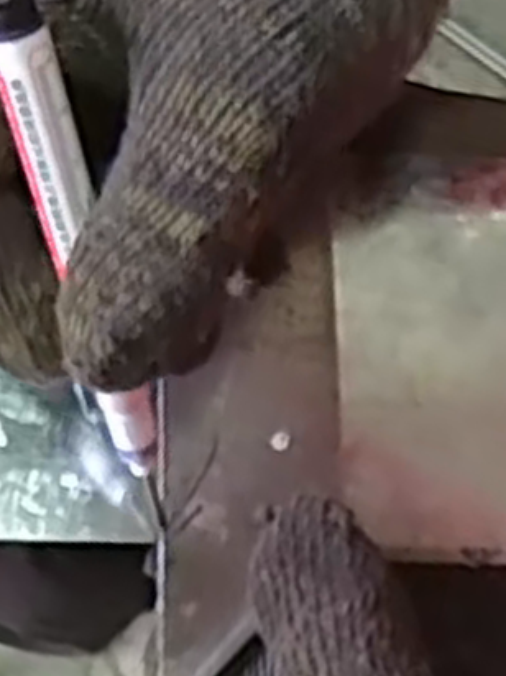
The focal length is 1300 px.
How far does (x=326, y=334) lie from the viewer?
0.322m

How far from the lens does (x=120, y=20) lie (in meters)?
0.226

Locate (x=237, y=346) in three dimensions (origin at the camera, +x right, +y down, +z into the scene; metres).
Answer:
(-0.004, 0.002, 0.315)

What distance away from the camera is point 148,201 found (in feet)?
0.742

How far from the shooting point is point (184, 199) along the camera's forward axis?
224mm

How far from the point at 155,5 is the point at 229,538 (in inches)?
5.21

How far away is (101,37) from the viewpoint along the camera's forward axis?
23.1 centimetres

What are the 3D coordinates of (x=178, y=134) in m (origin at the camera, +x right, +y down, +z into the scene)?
(-0.013, -0.035, 0.223)

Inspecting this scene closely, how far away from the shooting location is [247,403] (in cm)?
31.3

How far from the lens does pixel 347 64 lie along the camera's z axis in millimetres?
223

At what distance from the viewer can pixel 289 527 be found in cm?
28.9

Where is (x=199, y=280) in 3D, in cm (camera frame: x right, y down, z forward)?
(-1.0, -1.0, 23.0)

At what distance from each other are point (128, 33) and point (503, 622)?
163 millimetres

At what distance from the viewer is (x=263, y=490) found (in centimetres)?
30.8
